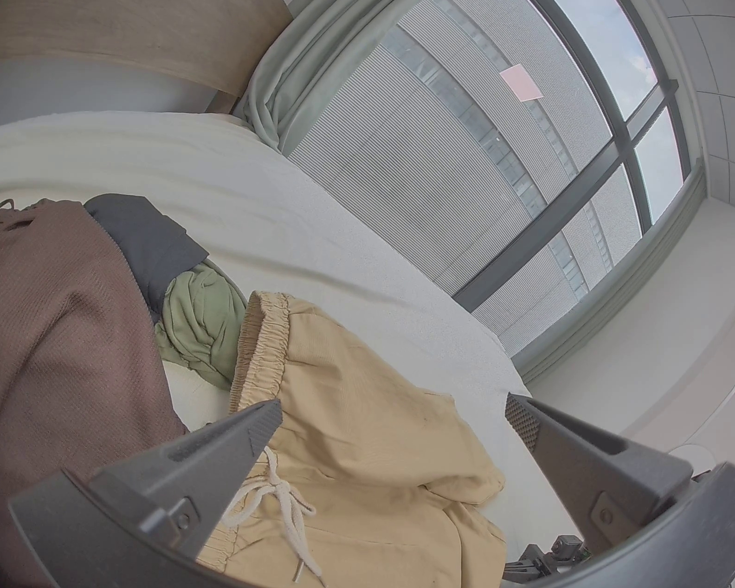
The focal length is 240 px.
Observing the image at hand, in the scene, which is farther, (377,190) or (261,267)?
(377,190)

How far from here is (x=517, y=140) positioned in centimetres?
98.2

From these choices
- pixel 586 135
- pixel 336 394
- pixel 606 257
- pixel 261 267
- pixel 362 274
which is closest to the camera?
pixel 336 394

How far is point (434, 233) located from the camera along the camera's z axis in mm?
1273

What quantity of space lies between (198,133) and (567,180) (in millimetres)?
1818

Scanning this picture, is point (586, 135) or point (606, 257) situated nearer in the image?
point (586, 135)

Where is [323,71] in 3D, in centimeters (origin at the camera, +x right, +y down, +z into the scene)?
(-18.6, -83.7, 69.5)

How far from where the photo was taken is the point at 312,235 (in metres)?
0.57

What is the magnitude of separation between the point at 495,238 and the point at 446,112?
0.78m

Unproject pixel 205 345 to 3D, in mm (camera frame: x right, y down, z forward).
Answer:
(-152, 49, 202)

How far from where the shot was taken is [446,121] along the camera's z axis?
3.091ft

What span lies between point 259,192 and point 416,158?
83.0cm

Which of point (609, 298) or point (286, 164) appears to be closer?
point (286, 164)

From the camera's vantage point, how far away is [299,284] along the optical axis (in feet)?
1.33

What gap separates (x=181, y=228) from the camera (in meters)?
0.23

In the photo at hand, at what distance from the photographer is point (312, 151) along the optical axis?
100.0 cm

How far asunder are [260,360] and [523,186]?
1512 millimetres

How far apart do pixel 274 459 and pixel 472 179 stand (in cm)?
134.8

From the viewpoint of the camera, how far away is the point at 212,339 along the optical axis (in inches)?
8.08

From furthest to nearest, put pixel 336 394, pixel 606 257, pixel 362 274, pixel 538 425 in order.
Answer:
pixel 606 257
pixel 362 274
pixel 336 394
pixel 538 425

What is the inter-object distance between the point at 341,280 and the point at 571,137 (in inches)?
62.84

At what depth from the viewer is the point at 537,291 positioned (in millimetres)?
1391

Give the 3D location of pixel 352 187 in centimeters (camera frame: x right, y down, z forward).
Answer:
(-7.7, -51.6, 110.9)
